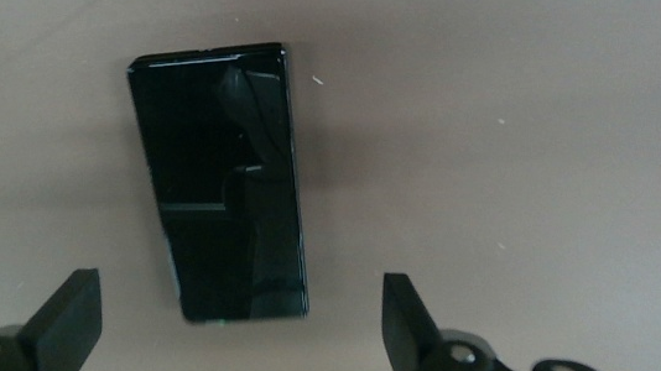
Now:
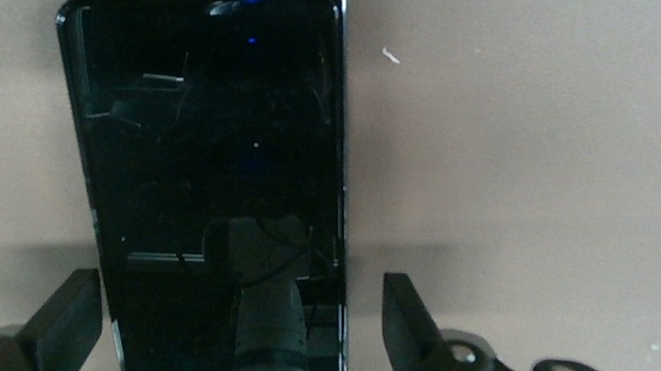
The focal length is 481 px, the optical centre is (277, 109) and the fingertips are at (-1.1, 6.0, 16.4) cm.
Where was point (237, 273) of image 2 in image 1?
[252, 216]
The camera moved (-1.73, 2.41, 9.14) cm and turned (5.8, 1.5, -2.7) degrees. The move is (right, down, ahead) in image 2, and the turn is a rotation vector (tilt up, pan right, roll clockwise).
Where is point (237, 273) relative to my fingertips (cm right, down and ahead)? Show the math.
Match in image 1: (252, 216)
Lens distortion: small
With the camera's turn undone = (252, 216) rotated by (-5.8, -1.5, 2.7) degrees = (232, 267)
Parallax in y = 267 − 273 = -6 px, too small to triangulate
Depth ≈ 13.4 cm
Right of the camera = (x − centre x) × depth ÷ focal length = (237 − 277) × 13.4 ÷ 481 = -1.1 cm
Down from the camera = (y − centre y) × depth ÷ focal length = (273 − 109) × 13.4 ÷ 481 = 4.6 cm
Offset = (right, down, depth) − fingertips = (-1.1, 4.6, 13.4) − (-1.1, 6.0, 16.4) = (0.0, -1.4, -3.0) cm
Between the fingers? maybe
